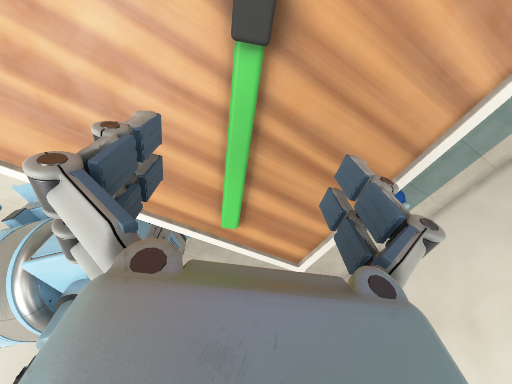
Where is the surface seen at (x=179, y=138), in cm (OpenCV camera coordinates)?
(-8.3, -5.8, 22.9)

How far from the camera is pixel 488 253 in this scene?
103.7 cm

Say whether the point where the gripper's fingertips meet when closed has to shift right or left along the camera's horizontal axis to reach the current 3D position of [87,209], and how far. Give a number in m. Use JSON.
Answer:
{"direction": "left", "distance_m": 0.046}

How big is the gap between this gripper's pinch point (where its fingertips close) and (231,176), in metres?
0.101

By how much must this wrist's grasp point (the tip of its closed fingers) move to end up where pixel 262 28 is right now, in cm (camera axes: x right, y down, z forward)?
(0.8, -10.2, 0.6)

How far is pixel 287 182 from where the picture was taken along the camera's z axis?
10.48 inches

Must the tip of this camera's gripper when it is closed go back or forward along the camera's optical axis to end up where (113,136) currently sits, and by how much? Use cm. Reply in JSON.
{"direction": "back", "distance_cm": 5.7}

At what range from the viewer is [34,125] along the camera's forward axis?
21.7 cm

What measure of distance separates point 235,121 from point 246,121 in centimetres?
1.1

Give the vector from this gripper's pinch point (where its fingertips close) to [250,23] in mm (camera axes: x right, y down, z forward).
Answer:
(-1, -104, 4)

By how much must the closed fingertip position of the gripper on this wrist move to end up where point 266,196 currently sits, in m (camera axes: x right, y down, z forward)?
(0.017, 0.024, 0.131)

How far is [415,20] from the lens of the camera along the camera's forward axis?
0.173 m

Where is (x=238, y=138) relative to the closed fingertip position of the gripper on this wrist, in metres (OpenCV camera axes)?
(-0.015, -0.038, 0.070)

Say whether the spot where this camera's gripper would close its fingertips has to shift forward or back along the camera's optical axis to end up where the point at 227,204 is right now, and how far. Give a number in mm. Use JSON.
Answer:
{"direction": "forward", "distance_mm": 122}

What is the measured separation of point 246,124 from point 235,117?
1.3 centimetres

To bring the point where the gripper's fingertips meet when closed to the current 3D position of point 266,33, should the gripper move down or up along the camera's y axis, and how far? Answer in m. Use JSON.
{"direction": "up", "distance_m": 0.099}

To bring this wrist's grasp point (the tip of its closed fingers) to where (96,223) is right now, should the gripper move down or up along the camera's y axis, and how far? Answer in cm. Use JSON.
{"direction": "down", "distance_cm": 2.7}

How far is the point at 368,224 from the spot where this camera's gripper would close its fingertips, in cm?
8.0

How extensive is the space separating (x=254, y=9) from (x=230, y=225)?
230 millimetres

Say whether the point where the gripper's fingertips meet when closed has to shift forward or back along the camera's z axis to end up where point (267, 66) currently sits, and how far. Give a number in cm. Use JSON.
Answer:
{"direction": "forward", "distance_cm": 4.3}
